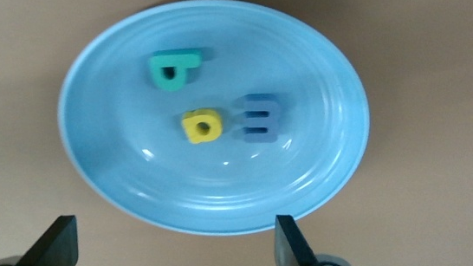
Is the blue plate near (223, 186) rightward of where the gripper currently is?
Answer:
yes
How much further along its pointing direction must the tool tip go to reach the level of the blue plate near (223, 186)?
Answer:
about 3.9 inches
